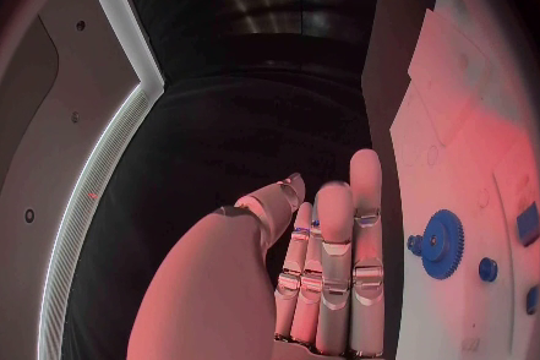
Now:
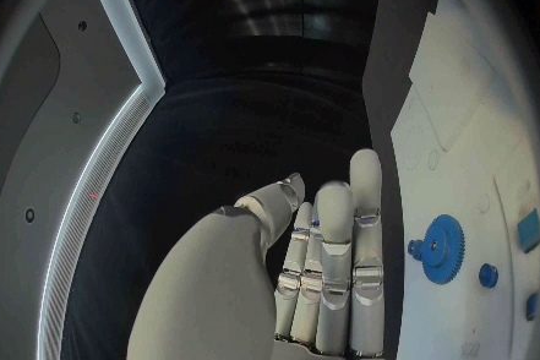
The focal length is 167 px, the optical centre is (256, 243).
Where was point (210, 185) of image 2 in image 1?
[209, 183]
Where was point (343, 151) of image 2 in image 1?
[342, 148]
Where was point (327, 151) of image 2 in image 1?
[326, 148]
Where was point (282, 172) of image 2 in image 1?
[281, 170]
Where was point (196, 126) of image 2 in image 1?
[195, 125]
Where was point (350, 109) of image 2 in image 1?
[349, 106]
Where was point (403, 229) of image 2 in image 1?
[402, 225]
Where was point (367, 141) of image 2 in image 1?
[367, 138]
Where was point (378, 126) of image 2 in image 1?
[378, 123]
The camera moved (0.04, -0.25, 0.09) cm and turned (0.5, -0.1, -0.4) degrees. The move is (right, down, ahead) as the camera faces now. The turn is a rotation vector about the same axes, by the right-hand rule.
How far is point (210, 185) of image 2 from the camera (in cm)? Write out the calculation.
Match in image 1: (209, 183)
Lens distortion: too large to triangulate
Depth ≈ 74.0 cm
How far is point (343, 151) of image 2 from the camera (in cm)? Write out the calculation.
Match in image 1: (342, 148)
Lens distortion: too large to triangulate
Depth ≈ 67.1 cm
